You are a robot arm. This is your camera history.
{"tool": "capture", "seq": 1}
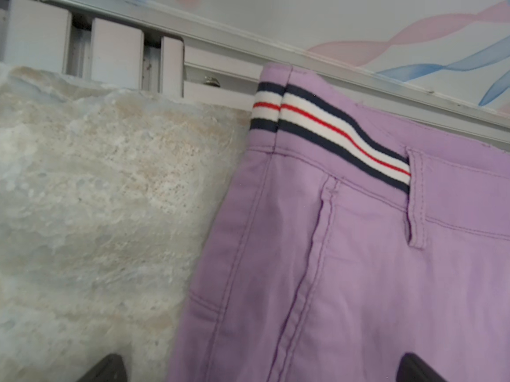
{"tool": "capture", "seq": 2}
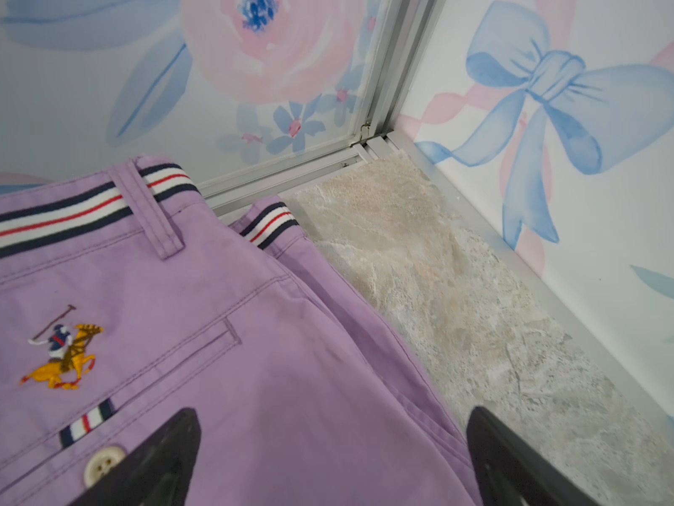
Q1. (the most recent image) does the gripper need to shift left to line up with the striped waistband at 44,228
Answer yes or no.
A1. Yes.

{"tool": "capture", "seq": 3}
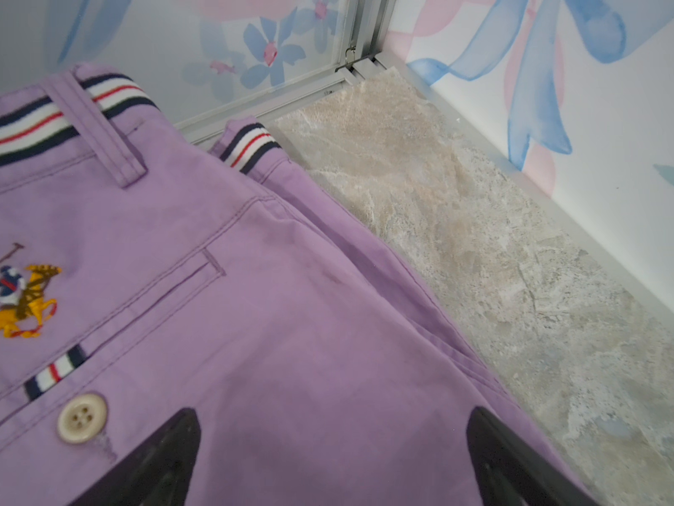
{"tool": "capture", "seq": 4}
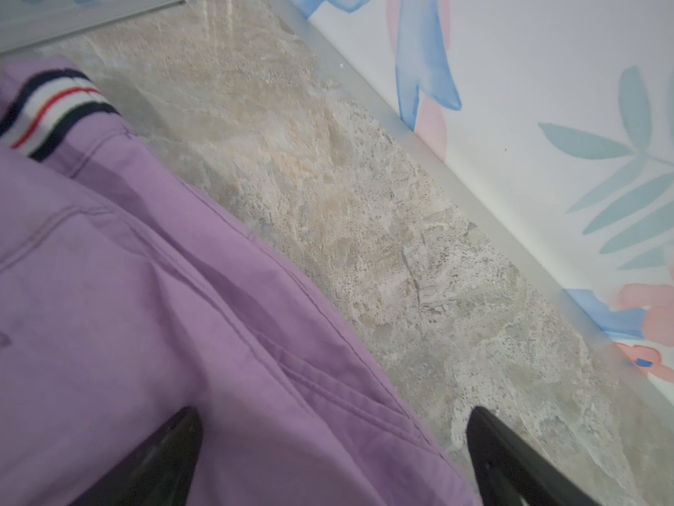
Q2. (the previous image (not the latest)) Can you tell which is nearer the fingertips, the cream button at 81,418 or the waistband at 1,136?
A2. Given the cream button at 81,418 and the waistband at 1,136, the closer one to the gripper is the cream button.

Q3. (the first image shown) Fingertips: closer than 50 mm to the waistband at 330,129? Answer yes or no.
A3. No.

